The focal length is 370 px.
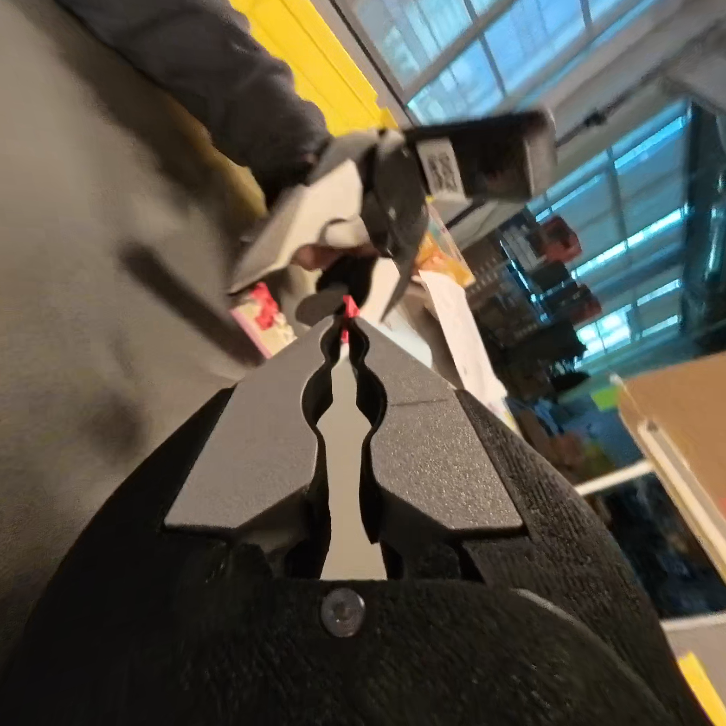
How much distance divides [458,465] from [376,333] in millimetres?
54

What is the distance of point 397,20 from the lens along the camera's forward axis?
253.2 centimetres

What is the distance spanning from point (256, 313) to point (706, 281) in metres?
6.700

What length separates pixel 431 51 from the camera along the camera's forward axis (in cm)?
274.4

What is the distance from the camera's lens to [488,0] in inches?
101.44

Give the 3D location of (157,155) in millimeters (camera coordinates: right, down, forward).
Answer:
(-130, -131, 225)

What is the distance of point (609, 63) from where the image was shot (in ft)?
9.997

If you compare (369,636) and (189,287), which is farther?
(189,287)

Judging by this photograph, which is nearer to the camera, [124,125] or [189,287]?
[189,287]

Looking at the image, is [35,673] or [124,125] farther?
[124,125]

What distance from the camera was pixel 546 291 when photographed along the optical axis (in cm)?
435.5

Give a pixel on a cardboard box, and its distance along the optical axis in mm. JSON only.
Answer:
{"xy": [720, 437], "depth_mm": 426}

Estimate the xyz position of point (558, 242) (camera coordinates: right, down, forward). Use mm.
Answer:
(2073, -1299, 4058)

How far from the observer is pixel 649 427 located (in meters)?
0.445

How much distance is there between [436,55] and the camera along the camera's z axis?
109.41 inches

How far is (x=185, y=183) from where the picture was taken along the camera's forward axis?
236 millimetres

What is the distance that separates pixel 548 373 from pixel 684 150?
2.773 m

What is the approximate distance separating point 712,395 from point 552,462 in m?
2.630
